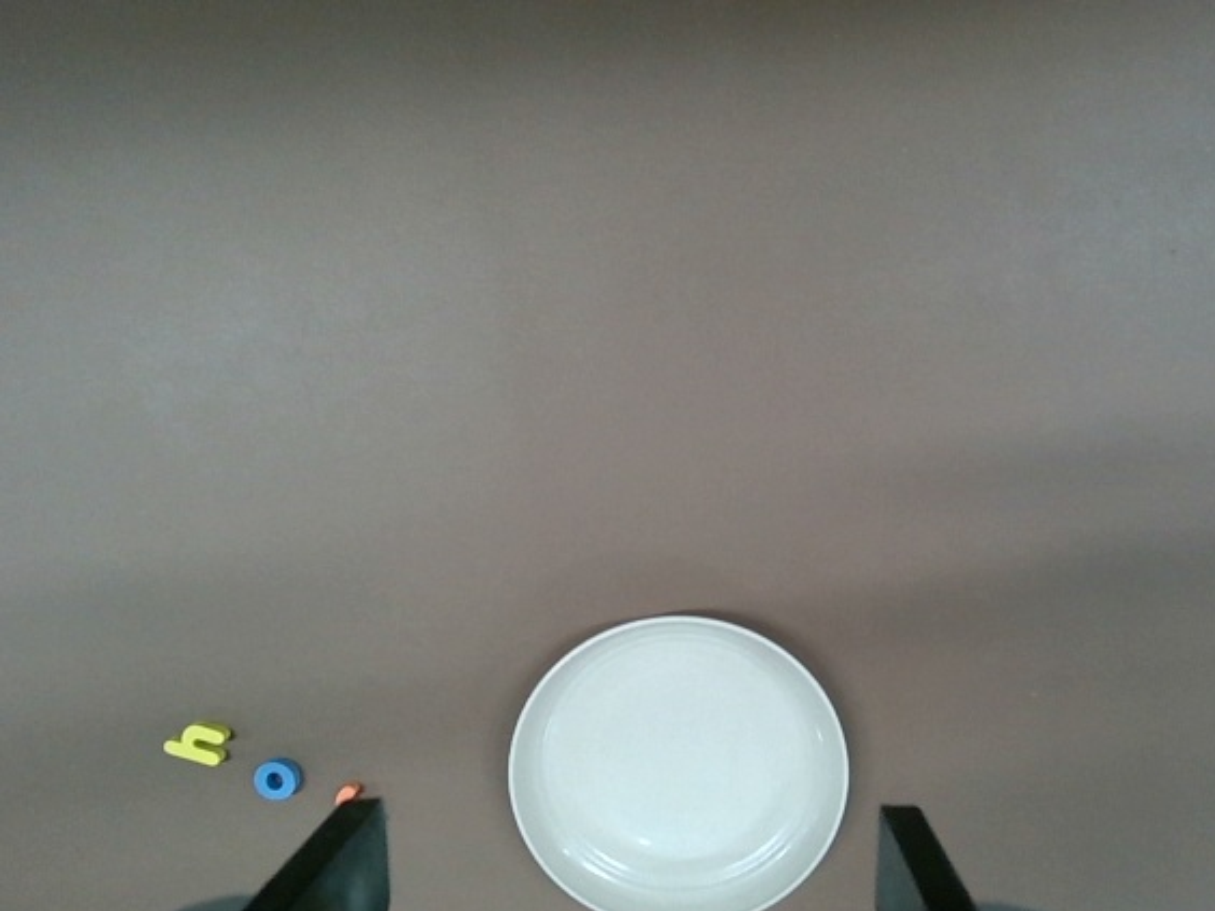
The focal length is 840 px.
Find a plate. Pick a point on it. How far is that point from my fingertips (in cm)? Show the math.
Where the fingertips would meet: pixel (639, 823), depth ~ 16.4 cm
Plate: pixel (677, 763), depth ~ 50.7 cm
Ahead = object depth - fingertip depth = 50.7 - 16.4 = 34.3 cm
Right of the fingertips ~ 0.0 cm
Down from the fingertips ~ 8.8 cm
Distance = sqrt(ahead**2 + right**2 + down**2) = sqrt(34.3**2 + 0.0**2 + 8.8**2) = 35.4 cm
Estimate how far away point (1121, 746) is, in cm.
50.8
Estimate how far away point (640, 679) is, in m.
0.497
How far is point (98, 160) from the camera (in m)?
0.449
